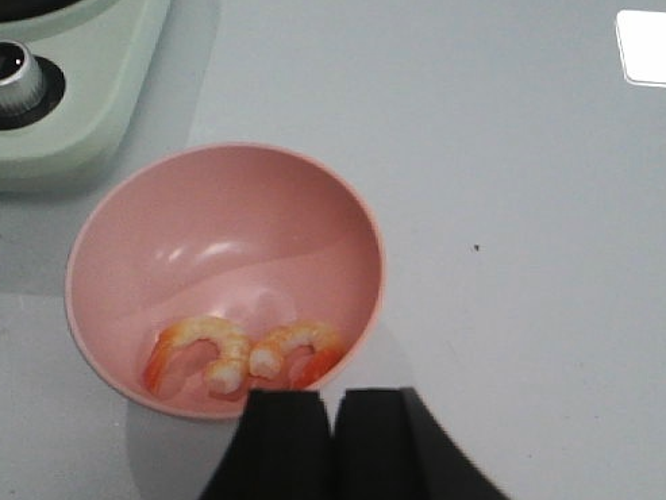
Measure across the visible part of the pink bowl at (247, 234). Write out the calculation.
True size ≈ 13.2 cm
Edge pixels: (71, 331), (375, 226)
Size in pixels = √((375 − 71)² + (331 − 226)²) = 322 px
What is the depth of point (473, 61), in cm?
42.8
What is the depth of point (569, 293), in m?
0.338
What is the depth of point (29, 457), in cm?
29.3
